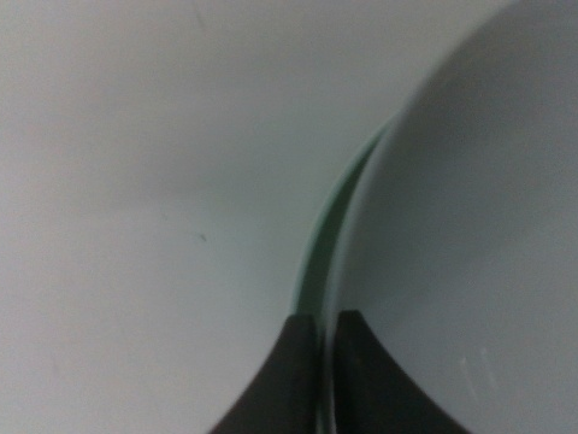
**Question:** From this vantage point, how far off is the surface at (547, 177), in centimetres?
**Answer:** roughly 15.8 cm

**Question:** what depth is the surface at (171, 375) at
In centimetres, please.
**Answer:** roughly 15.6 cm

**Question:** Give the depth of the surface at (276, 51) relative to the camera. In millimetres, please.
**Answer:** roughly 170 mm

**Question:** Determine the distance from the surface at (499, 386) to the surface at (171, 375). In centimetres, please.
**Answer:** roughly 9.4 cm

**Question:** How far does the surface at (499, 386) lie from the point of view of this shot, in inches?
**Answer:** roughly 6.1 in

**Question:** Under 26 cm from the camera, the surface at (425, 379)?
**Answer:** yes

